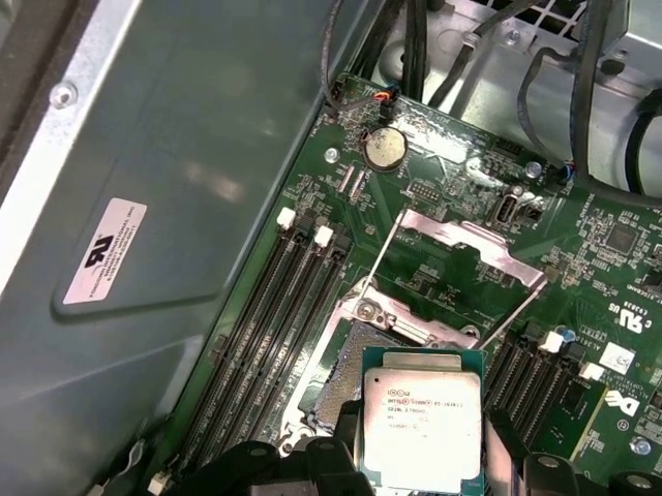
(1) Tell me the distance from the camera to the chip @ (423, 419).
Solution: 14.7 centimeters
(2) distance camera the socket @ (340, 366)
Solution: 20.8 centimeters
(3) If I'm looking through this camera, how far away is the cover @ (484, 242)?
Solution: 15.3 centimeters
